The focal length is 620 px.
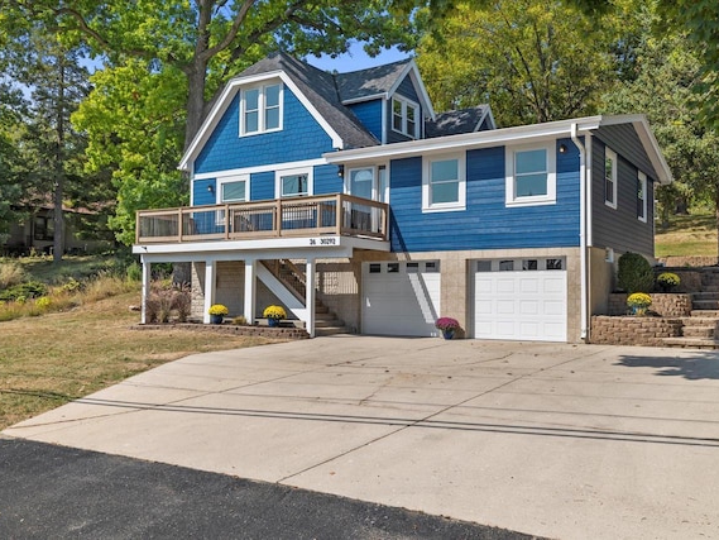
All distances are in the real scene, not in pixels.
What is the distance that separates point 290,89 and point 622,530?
18.0 meters

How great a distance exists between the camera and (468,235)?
16546mm

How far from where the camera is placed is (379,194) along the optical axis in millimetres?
18149

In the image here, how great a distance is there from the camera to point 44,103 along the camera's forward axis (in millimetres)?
37582

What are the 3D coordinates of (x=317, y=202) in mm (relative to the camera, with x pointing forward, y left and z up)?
(16506, 1100, 1771)

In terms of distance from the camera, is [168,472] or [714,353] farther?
[714,353]

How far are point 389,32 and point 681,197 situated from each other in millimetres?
14416

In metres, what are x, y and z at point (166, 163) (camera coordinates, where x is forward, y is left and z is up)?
(31.44, 9.69, 5.32)

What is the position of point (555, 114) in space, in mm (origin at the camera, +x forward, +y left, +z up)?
(34348, -10850, 8608)

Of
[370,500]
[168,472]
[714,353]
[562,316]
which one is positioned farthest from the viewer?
[562,316]

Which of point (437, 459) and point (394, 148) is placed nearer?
point (437, 459)

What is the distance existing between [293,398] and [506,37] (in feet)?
93.8

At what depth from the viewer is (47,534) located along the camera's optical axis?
4.24 meters

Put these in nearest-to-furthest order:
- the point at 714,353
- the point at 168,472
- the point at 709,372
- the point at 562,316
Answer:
the point at 168,472 → the point at 709,372 → the point at 714,353 → the point at 562,316

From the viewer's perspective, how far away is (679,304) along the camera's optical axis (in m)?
14.9

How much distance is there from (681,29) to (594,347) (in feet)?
23.8

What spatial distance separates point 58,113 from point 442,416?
37.6 meters

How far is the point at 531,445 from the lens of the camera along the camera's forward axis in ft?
19.0

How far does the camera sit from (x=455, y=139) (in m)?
16.3

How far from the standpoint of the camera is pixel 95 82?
90.3 feet

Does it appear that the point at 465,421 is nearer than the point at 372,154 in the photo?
Yes

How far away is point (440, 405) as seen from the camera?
771 cm

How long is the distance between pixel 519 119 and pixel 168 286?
2179 centimetres
